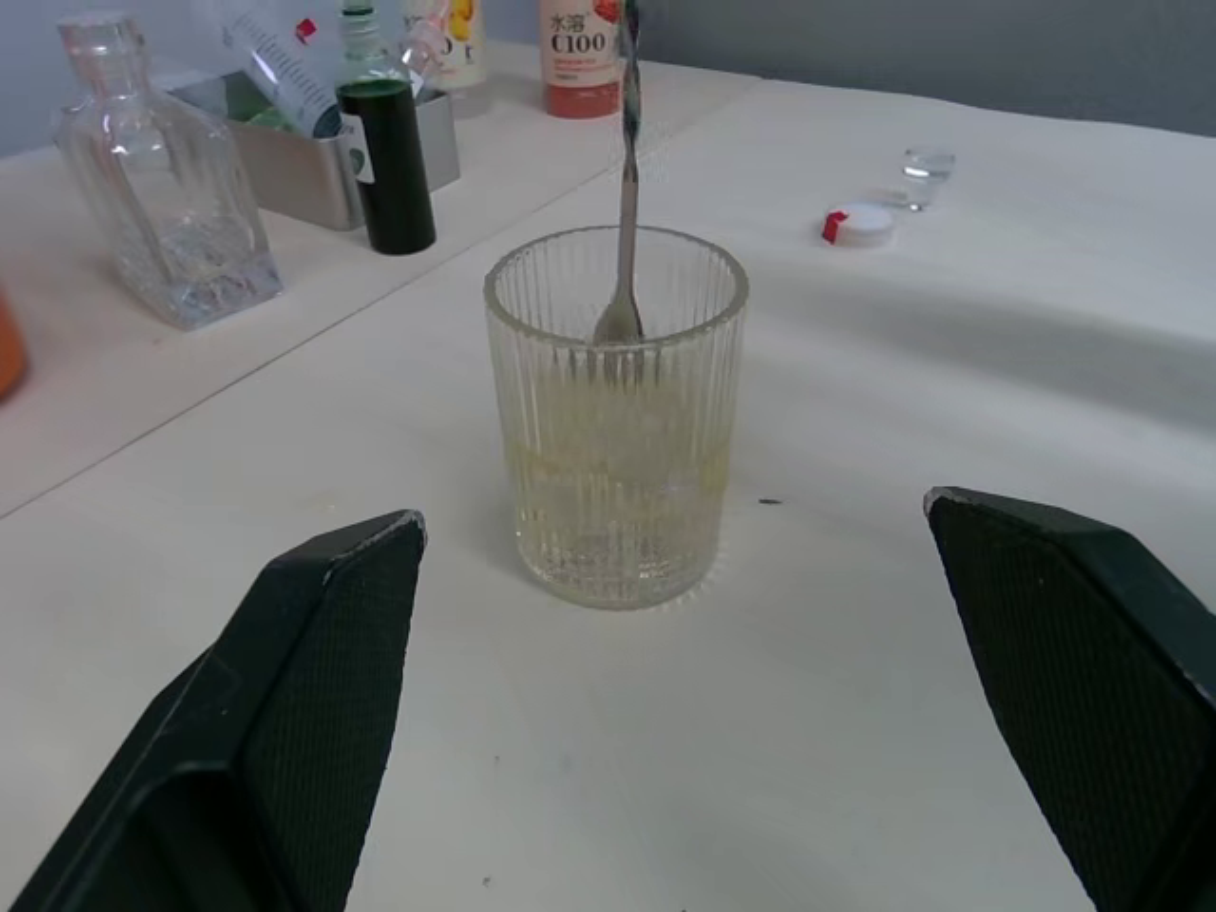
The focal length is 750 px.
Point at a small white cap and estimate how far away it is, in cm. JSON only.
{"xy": [855, 223], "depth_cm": 41.2}
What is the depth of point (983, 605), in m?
0.088
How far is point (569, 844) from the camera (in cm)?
17.6
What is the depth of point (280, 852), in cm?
6.1
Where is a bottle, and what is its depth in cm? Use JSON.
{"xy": [154, 162], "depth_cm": 32.1}
